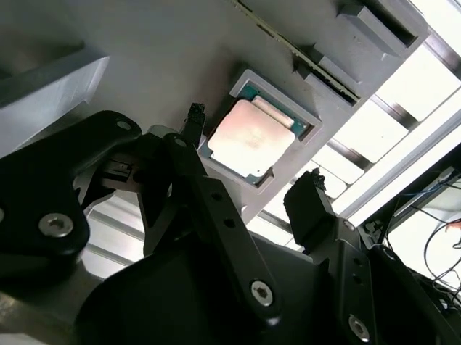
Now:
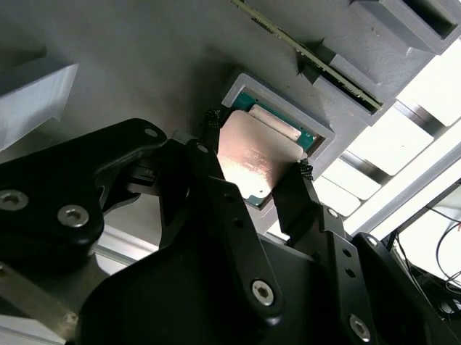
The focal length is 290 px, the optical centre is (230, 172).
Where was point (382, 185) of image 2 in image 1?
[365, 171]
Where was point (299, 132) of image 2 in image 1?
[292, 121]
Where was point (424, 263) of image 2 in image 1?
[412, 263]
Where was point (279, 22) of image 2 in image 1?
[279, 29]
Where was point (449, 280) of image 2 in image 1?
[435, 280]
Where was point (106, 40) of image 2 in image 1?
[135, 38]
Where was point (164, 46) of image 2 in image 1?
[183, 45]
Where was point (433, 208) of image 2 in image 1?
[422, 209]
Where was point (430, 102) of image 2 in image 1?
[405, 100]
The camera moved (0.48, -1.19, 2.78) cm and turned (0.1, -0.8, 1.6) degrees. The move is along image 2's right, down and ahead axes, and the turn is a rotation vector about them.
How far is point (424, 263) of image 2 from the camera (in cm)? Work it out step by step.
Same point in image 1: (412, 263)
Lens distortion: small
Corrected for the turn = (412, 263) rotated by (-0.1, 0.8, -1.6) degrees = (420, 259)
Parallax in x = 420 - 424 = -4 px, too small to triangulate
Estimated depth ≈ 128.5 cm
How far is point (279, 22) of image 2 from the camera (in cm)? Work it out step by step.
Same point in image 1: (279, 29)
Lens distortion: small
Corrected for the turn = (279, 29) rotated by (-0.1, 0.8, -1.6) degrees = (279, 28)
Parallax in y = 28 - 22 = 6 px, too small to triangulate
Estimated depth ≈ 12.7 cm
